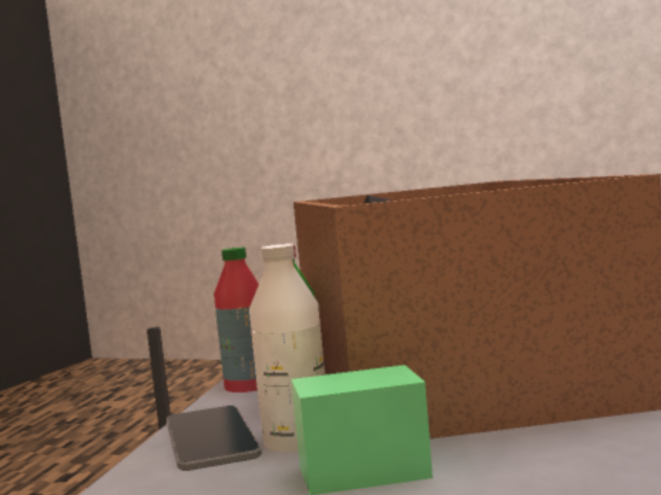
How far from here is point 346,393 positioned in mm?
588

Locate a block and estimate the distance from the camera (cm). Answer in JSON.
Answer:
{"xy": [362, 428], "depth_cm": 59.3}

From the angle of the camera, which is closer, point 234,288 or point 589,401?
point 589,401

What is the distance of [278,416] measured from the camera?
689mm

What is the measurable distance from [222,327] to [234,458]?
258 millimetres

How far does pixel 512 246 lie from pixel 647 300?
139 millimetres

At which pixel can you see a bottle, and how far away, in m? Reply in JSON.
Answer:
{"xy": [235, 322], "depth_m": 0.901}

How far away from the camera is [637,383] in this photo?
720mm

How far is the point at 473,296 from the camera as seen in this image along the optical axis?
0.691 meters

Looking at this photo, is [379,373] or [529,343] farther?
[529,343]

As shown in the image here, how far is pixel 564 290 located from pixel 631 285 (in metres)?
0.063

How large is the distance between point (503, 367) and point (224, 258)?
1.217 ft

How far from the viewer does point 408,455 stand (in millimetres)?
600

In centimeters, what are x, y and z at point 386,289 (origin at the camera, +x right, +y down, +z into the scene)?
(5.0, 3.8, 68.0)

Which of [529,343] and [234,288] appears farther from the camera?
[234,288]

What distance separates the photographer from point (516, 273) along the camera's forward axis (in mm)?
695

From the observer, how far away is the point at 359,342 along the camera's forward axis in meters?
0.680

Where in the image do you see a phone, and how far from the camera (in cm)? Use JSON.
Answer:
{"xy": [211, 438], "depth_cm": 72.0}

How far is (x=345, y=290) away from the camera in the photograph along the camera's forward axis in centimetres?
67.5

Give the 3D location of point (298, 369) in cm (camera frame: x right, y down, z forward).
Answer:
(-2.9, 11.1, 68.4)
